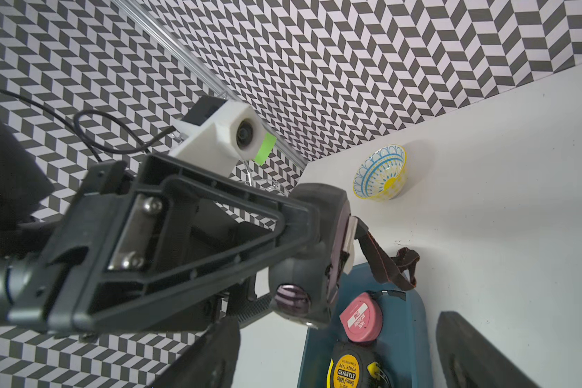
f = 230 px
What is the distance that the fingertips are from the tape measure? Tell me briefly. The tape measure sits 9.9in from the gripper's fingertips.
